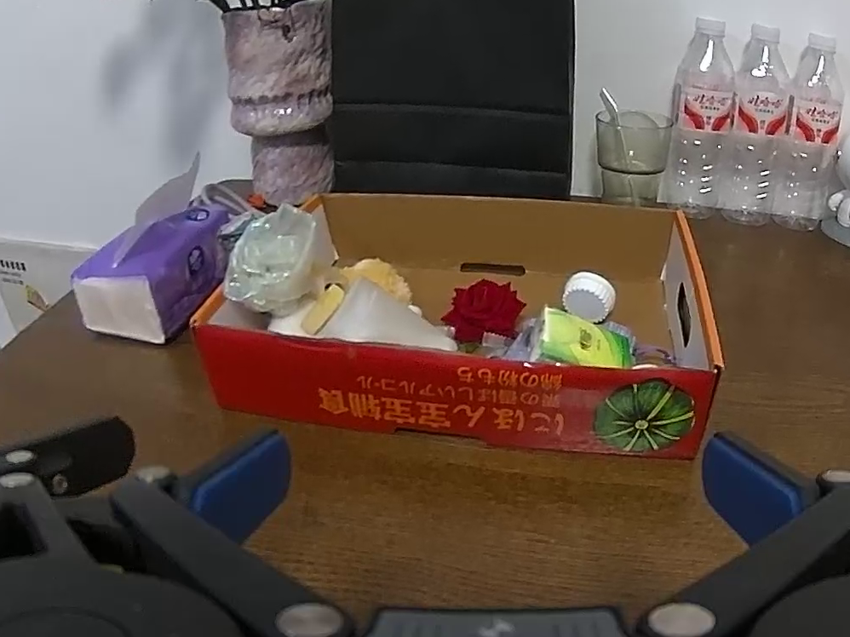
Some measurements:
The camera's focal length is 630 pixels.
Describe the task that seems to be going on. A gripper seems to be getting ready to handle a box of assorted items on a table.
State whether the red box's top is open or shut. Open
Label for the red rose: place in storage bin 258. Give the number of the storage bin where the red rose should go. Bin 258
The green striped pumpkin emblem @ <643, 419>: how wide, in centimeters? It measures about 6.0 cm.
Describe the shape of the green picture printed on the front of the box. It is round.
